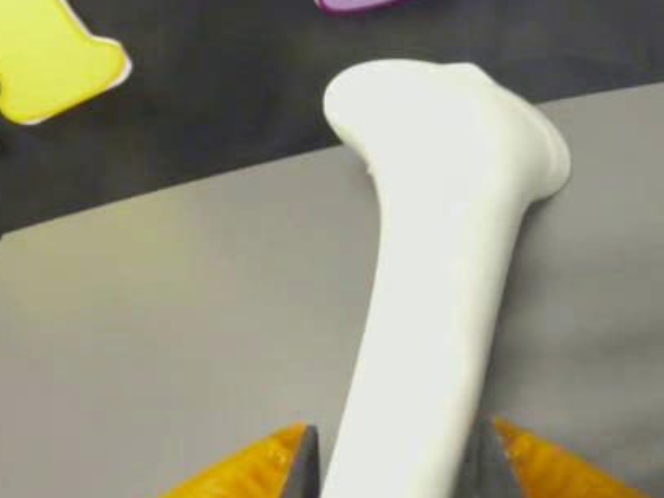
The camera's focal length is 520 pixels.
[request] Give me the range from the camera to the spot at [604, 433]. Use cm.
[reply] Close to 13.3 cm.
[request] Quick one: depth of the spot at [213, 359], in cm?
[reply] The camera is 21.1 cm from the spot at [213, 359].
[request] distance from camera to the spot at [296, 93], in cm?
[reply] Roughly 54.9 cm from the viewpoint.
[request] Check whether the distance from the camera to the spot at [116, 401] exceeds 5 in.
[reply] Yes.
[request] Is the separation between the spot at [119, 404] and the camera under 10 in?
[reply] Yes.
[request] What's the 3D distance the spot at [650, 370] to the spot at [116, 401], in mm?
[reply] roughly 212 mm
